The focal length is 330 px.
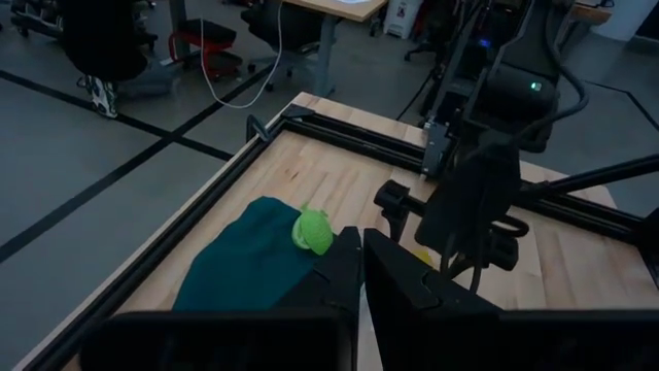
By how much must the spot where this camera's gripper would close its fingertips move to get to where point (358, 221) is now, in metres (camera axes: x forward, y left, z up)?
(0.446, -0.035, -0.035)

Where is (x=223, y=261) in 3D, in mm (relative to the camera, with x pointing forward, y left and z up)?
(448, 145, -98)

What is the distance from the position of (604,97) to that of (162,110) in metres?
4.556

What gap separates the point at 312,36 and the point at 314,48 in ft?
0.921

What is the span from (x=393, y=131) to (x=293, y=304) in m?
0.747

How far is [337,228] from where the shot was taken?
536 millimetres

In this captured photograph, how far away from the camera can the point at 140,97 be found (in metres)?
2.305

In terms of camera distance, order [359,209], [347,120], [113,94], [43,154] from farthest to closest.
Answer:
1. [113,94]
2. [43,154]
3. [347,120]
4. [359,209]

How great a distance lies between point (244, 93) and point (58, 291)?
1.786m

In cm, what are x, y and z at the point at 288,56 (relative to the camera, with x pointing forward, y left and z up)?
(285.3, 36.8, 113.5)

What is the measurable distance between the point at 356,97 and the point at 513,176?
2695mm

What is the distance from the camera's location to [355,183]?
0.628 metres

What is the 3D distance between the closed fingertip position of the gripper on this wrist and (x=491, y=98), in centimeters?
29.0

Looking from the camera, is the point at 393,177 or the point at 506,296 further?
the point at 393,177

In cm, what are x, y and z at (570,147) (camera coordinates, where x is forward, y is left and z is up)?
(272.1, -197.3, 33.5)

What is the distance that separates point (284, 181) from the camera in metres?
0.601

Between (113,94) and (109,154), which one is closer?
(109,154)

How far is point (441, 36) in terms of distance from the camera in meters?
3.789

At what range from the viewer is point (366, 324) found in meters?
0.422

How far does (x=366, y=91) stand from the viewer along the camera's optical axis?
2.980 m

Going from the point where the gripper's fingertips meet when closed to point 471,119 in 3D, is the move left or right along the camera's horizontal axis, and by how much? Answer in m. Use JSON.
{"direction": "right", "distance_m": 0.129}

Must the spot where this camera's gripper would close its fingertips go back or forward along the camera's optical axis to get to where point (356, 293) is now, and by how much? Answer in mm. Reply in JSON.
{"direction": "back", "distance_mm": 43}

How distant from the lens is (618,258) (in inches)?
23.19

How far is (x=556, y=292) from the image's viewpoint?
0.510 metres

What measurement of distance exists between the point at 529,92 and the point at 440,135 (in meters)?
0.444

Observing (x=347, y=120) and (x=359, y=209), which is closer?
(x=359, y=209)

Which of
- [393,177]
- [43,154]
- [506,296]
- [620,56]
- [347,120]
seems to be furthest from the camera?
[620,56]
